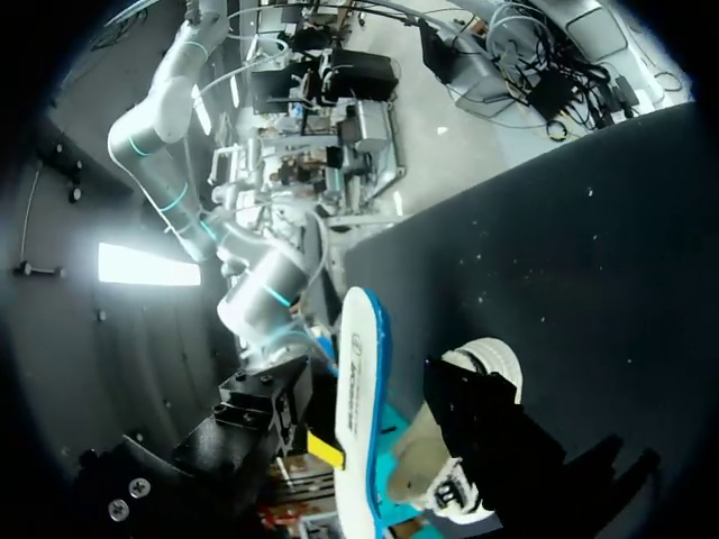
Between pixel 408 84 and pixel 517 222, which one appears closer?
pixel 517 222

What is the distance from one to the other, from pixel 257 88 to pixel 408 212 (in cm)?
167.5

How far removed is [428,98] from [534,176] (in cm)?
154.8

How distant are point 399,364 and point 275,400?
381mm

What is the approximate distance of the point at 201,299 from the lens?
399.5cm

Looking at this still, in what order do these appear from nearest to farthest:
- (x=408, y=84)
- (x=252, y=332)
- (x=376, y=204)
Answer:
(x=252, y=332) → (x=408, y=84) → (x=376, y=204)

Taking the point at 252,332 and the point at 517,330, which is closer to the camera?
the point at 517,330

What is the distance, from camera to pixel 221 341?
4647mm

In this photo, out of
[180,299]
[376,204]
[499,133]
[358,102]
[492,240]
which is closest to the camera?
[492,240]

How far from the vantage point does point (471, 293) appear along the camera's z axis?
228 millimetres

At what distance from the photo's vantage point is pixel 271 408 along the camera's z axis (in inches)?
2.70

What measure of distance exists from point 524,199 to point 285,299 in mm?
342

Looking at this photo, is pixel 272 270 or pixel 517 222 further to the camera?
pixel 272 270

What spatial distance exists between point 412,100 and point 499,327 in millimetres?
1789

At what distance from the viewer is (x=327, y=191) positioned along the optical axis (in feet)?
10.044

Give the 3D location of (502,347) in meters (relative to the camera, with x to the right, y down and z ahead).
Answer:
(0.123, 0.064, 0.182)

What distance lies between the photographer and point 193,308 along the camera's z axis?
3.660 metres

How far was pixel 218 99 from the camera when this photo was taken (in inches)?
127.94

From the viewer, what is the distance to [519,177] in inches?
5.87

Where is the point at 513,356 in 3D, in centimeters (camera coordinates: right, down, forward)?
(13.1, 7.1, 17.3)

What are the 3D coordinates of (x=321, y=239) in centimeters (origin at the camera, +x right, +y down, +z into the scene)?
(-24.7, -20.4, 129.7)

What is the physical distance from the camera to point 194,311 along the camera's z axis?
3679mm

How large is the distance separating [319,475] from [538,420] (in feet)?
12.545
